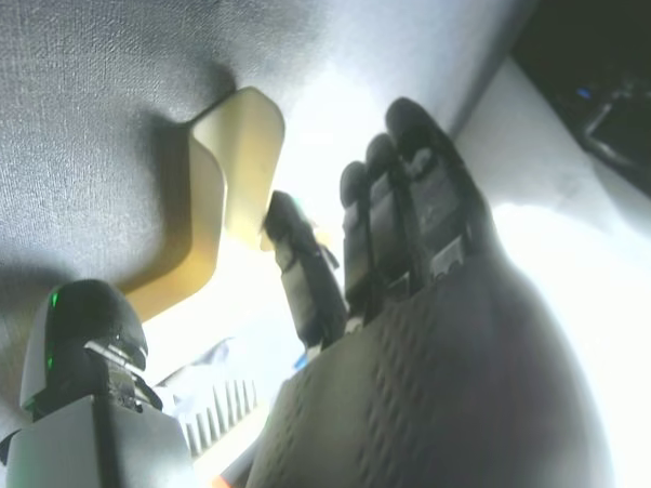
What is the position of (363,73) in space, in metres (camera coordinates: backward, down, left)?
(-0.173, -0.083, -0.019)

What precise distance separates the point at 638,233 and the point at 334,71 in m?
0.299

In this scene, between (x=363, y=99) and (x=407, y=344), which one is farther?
(x=363, y=99)

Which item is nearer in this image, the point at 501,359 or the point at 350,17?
the point at 501,359

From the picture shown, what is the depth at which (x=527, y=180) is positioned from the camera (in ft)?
1.031

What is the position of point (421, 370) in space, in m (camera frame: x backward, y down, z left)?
(-0.063, 0.024, -0.018)

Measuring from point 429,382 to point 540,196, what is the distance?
0.317 metres

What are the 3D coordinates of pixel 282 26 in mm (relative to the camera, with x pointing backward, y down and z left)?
(-123, -74, 14)

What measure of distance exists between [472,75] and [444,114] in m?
0.034

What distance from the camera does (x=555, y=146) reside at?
293 mm

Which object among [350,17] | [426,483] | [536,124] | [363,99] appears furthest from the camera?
[536,124]

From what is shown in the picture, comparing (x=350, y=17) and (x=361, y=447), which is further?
(x=350, y=17)

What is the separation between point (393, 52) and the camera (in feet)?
0.587

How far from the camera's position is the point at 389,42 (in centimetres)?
17.1

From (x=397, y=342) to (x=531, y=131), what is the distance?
0.310 metres

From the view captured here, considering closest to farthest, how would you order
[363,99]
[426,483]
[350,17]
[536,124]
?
[426,483] < [350,17] < [363,99] < [536,124]

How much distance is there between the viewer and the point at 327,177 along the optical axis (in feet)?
0.713

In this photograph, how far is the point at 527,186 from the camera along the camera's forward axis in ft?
1.037

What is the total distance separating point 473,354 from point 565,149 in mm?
309

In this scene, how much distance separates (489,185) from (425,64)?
17.3cm

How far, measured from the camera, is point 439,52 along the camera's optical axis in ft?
0.699

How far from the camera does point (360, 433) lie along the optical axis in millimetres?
67

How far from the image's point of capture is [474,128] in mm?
335
